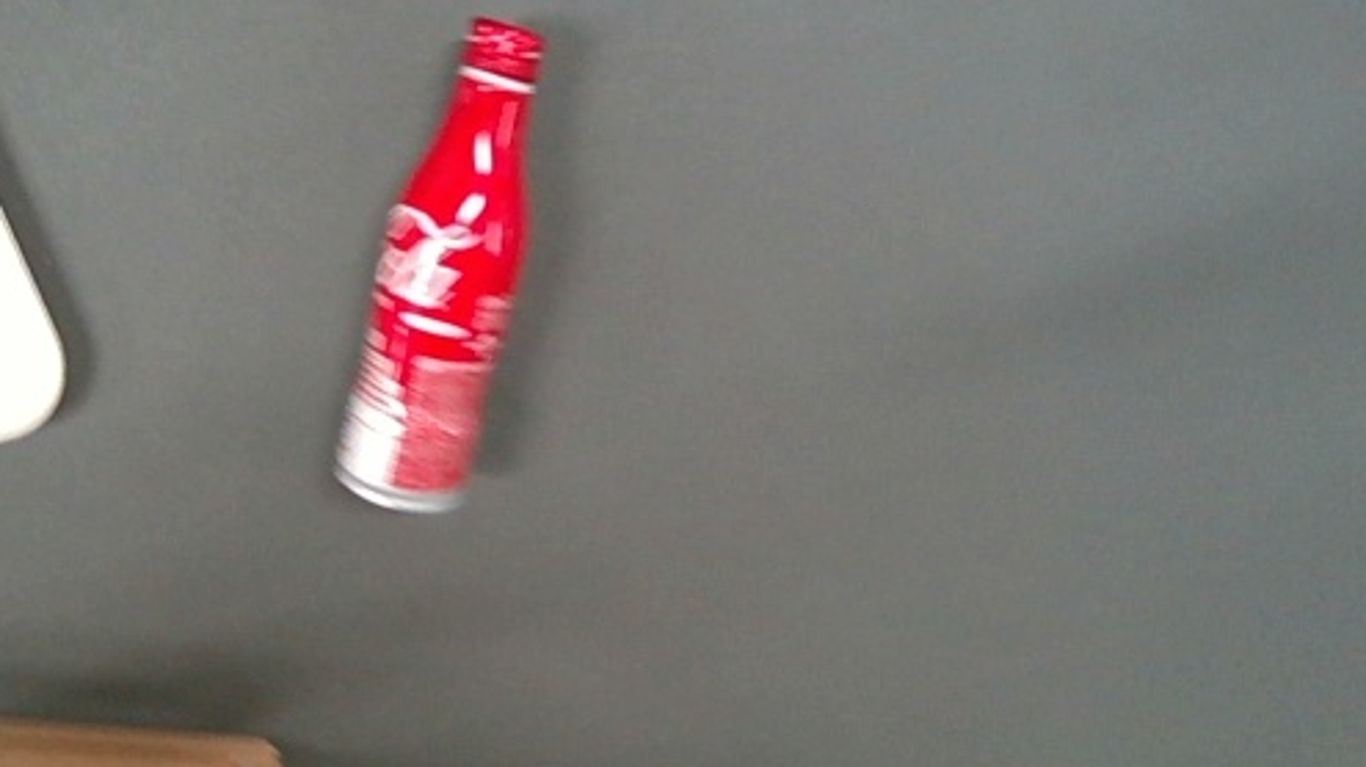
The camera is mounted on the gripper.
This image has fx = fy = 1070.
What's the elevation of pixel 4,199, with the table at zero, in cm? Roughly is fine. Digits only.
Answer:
0
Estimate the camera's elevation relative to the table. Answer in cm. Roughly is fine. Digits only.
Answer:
44
